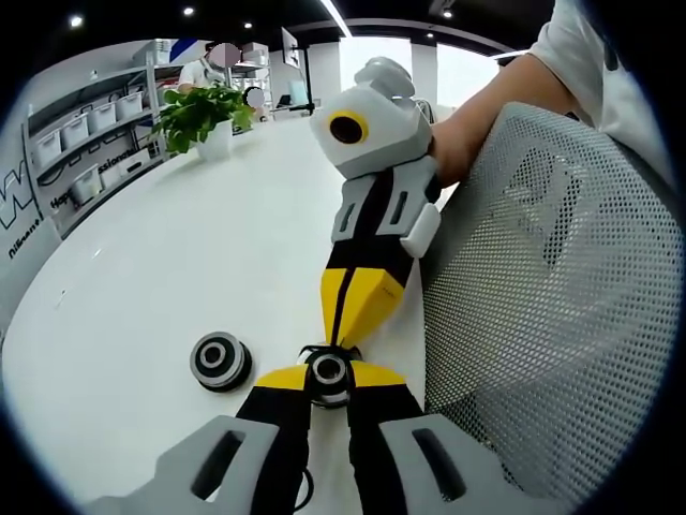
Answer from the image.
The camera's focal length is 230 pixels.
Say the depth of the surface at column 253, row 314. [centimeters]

About 17.5 centimeters

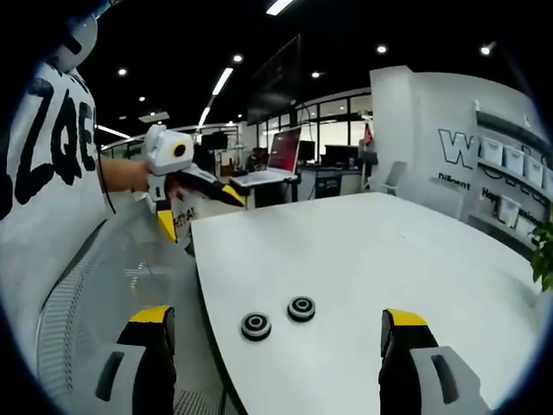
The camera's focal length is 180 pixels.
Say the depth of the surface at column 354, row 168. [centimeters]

About 234.9 centimeters

